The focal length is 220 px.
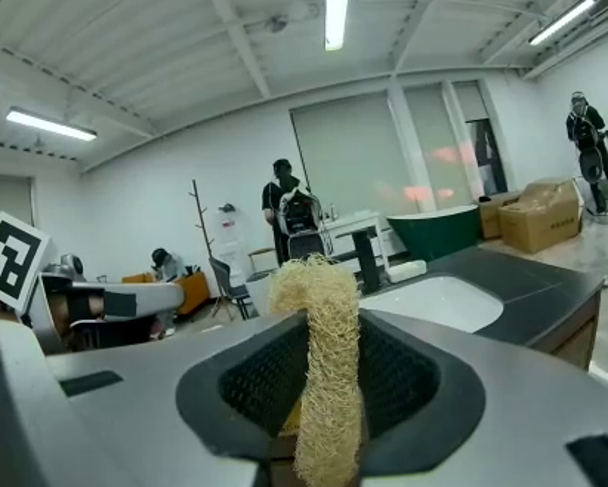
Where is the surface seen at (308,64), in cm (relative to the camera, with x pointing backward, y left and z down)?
(-236.5, 0.5, -232.3)

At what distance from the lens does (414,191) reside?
9.811 feet

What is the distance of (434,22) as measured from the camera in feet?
5.30

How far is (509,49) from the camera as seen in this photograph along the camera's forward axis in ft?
6.07

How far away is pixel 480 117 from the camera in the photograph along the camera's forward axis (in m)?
2.78

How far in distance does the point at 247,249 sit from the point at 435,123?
3.44m

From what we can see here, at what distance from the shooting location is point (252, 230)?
312.2cm

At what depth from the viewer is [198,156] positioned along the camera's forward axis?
3067 mm

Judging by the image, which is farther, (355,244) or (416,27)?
(416,27)

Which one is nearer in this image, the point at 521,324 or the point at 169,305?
the point at 169,305

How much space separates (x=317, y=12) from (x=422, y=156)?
2377mm

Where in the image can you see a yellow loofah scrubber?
(324, 398)

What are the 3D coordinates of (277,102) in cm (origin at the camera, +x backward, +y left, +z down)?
(-292.0, 44.7, -205.7)

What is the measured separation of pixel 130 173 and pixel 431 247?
4587mm

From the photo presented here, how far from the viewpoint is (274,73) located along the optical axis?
2.44 meters

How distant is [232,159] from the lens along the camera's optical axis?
304.8 cm

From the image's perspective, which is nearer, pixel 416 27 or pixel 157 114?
pixel 416 27

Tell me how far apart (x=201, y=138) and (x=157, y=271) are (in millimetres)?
2005
